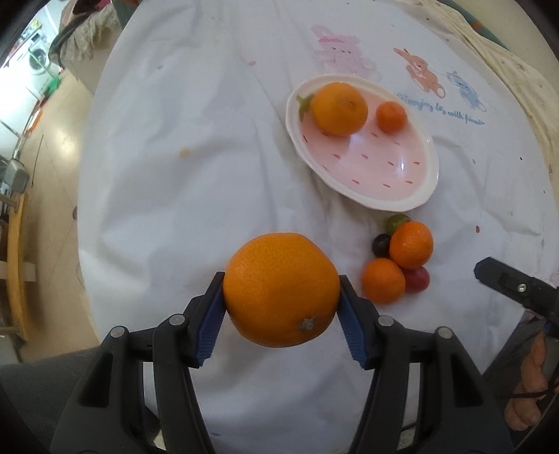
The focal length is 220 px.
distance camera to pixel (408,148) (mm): 238
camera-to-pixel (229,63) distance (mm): 220
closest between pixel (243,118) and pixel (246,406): pixel (246,406)
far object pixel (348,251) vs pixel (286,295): pixel (348,251)
